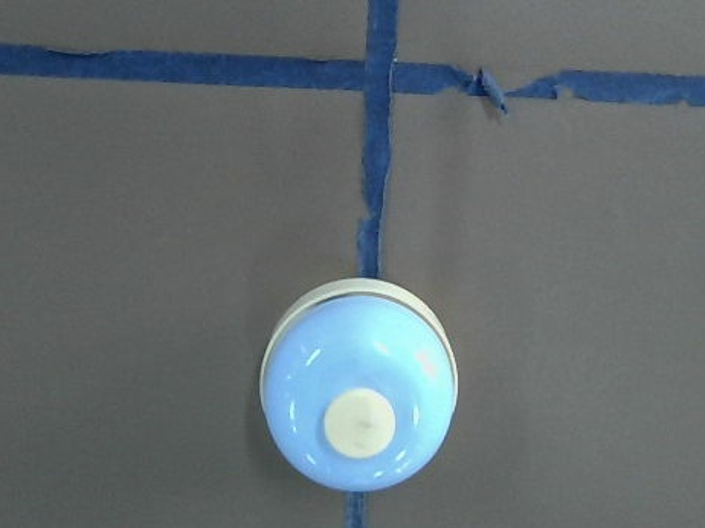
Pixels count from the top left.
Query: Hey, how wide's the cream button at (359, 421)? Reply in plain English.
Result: From the image, the width of the cream button at (359, 421) is estimated at 2.0 centimetres.
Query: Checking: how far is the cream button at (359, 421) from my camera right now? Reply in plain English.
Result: From the viewpoint of this photo, the cream button at (359, 421) is 19.8 centimetres away.
